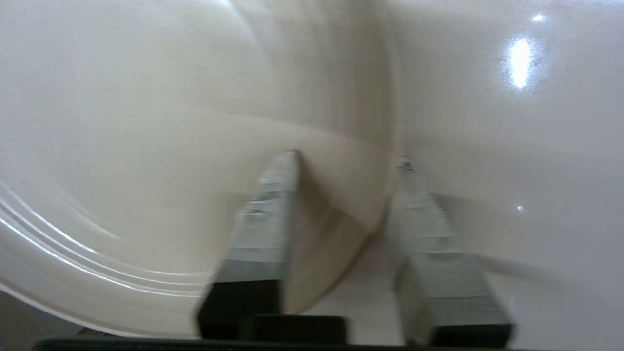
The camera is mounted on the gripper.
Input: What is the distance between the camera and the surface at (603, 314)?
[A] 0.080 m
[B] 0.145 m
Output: B
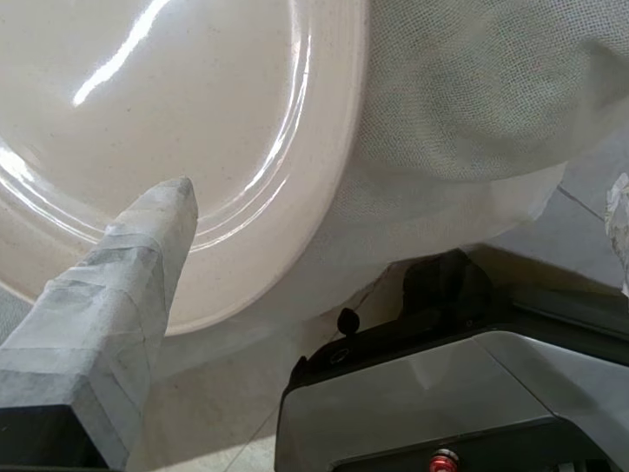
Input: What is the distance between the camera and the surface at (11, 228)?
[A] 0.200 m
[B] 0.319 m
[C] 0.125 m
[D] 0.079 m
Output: A
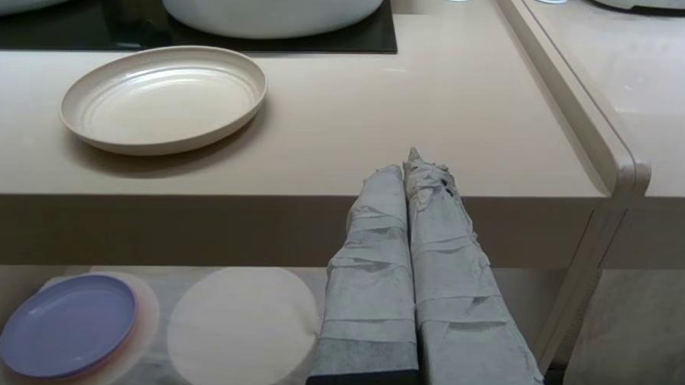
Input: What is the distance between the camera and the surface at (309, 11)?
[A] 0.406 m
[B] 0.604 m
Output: B
